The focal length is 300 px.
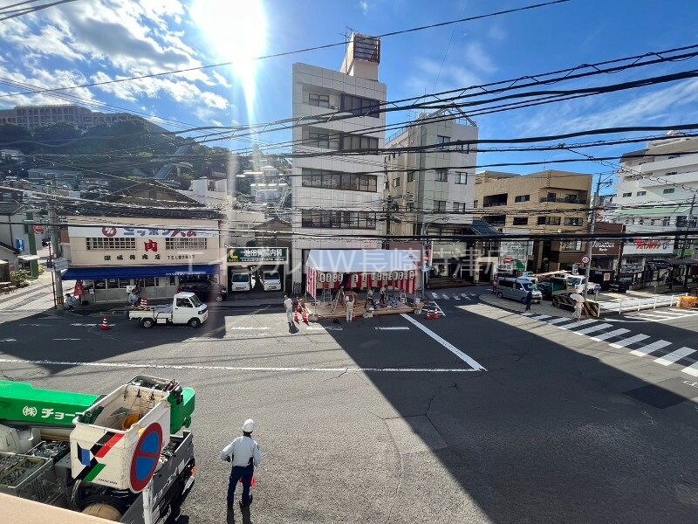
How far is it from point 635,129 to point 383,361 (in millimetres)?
9299

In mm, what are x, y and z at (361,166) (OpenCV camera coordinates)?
(1101, -8317, 25812)

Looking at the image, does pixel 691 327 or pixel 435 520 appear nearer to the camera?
pixel 435 520

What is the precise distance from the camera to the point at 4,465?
4.29 metres

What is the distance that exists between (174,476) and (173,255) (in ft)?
65.1

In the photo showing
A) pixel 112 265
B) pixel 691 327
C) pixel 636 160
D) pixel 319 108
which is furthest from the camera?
pixel 636 160

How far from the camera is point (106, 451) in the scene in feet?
12.7

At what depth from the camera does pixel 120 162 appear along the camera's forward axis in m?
10.1

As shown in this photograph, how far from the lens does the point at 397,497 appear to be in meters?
5.15

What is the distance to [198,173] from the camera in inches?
2256

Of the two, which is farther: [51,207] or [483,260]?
[483,260]

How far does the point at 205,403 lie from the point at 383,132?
24.8m

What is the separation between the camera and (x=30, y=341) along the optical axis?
12.8m

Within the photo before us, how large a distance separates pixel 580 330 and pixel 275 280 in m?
20.4

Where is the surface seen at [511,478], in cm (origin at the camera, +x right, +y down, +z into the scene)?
(309, 410, 562)

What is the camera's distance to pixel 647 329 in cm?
1563

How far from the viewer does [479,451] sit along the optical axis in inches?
249

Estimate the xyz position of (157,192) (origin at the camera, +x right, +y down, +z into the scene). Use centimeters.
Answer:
(-1510, -547, 2338)

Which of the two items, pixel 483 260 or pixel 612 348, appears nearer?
pixel 612 348

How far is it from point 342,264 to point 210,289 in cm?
1036

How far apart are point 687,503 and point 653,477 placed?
0.58m

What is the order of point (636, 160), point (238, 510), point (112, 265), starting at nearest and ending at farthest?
point (238, 510) < point (112, 265) < point (636, 160)

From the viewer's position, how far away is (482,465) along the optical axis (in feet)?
19.5
